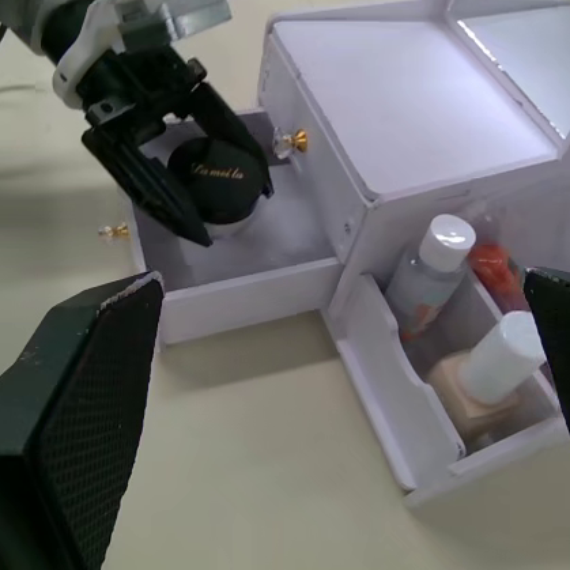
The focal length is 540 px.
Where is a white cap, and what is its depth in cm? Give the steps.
Position in the image: (449, 240)
Endpoints: (434, 267), (460, 219)
Size in pixels = √((460 − 434)² + (267 − 219)²) = 55 px
Real size ≈ 2.7 cm
Distance from the camera = focal length × real size / size in pixels = 540 × 2.7 / 55 = 26.5 cm
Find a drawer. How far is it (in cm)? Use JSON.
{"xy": [430, 461], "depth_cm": 26.0}
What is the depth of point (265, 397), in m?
0.31
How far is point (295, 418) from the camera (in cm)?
30.9
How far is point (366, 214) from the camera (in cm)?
26.7
